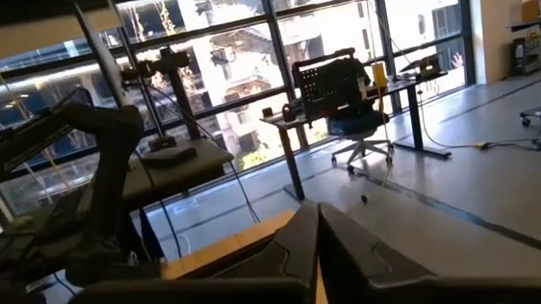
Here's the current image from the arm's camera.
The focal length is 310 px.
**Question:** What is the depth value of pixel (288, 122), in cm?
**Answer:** 236.7 centimetres.

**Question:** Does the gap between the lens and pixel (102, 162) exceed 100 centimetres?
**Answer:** Nope.

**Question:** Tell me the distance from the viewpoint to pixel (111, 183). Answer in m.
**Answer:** 0.591 metres.

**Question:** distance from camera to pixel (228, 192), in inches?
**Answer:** 135.8 inches.

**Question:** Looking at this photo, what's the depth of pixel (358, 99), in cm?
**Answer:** 243.6 centimetres.

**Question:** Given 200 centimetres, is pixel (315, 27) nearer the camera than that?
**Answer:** Nope.

